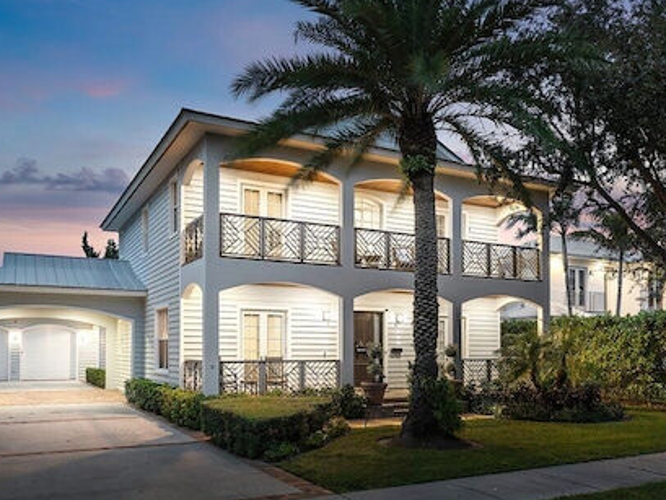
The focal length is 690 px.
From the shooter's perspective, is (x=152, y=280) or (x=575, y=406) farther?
(x=152, y=280)

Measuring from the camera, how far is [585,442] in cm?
1199

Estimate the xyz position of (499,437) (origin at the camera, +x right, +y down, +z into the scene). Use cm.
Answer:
(299, 336, 1243)

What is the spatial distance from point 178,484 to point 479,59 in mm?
8174

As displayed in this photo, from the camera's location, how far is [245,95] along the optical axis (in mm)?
12255

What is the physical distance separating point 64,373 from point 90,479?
981 inches

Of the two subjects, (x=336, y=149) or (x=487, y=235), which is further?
(x=487, y=235)

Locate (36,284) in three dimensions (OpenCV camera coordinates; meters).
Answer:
(-8.18, 0.93, 19.32)

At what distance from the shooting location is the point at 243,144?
1233 cm

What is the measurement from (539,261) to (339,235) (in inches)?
276

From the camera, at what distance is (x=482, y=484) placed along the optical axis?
872 centimetres

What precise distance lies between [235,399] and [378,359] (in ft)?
16.4

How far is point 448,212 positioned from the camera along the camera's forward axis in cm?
2004

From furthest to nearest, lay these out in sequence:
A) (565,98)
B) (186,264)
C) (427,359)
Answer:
(186,264)
(565,98)
(427,359)

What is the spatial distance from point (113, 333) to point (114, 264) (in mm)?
2528

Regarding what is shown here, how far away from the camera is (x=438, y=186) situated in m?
19.0

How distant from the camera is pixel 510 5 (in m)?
11.3

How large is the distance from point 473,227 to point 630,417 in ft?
25.7

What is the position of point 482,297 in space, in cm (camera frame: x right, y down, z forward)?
(421, 132, 1927)

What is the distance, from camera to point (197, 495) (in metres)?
8.38

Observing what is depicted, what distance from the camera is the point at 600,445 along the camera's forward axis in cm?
1165

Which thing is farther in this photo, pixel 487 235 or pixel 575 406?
pixel 487 235

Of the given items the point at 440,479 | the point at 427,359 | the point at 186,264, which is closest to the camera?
the point at 440,479
